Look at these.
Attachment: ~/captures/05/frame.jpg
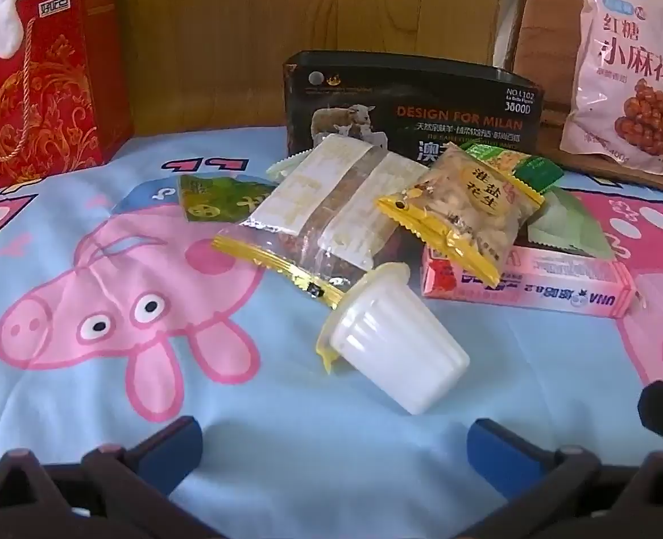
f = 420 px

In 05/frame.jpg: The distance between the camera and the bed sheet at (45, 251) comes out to 238 mm.
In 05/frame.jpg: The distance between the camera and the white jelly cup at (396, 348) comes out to 139 mm.
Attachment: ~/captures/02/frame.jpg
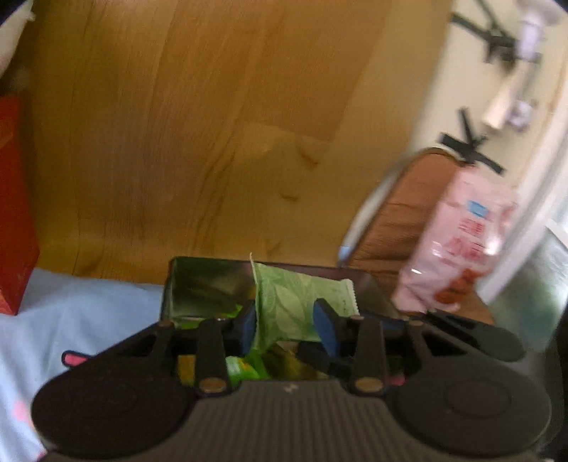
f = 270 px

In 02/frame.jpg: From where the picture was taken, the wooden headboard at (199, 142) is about 225 mm away.
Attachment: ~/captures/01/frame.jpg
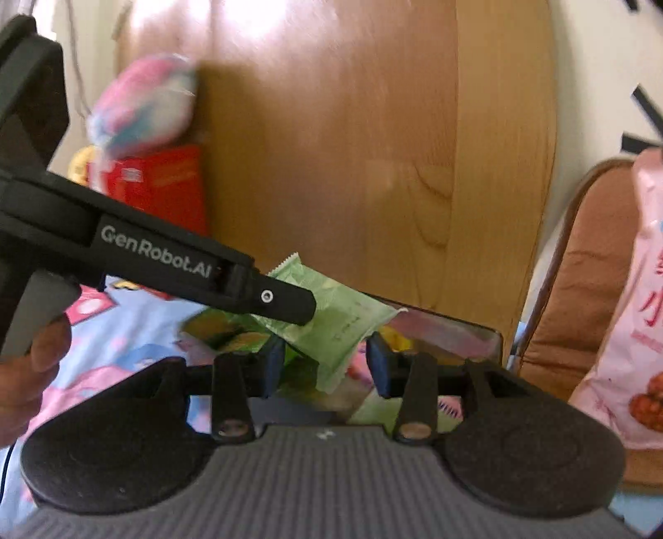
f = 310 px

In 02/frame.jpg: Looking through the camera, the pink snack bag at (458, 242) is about 292 mm away.
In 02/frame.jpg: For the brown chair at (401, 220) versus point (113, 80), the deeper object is the brown chair at (401, 220).
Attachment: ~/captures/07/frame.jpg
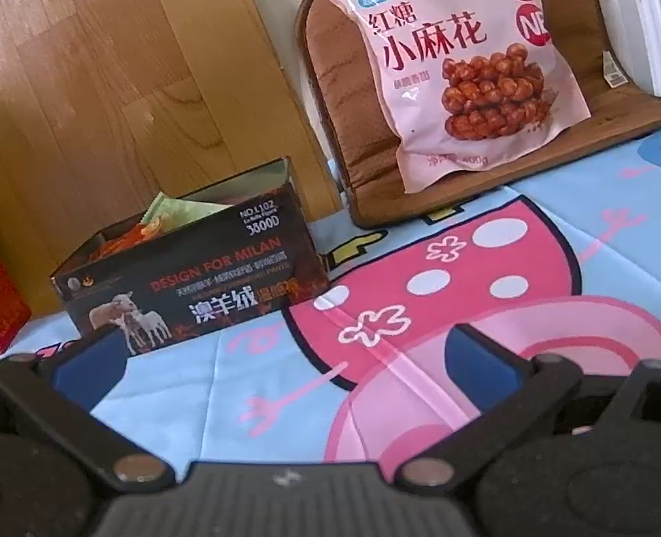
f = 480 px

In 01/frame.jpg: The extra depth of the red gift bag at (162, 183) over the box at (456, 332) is 129 mm.
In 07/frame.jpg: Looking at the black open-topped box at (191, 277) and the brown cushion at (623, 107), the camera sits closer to the black open-topped box.
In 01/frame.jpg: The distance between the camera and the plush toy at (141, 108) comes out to 280 mm.
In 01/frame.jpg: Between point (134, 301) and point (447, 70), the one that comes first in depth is point (447, 70).
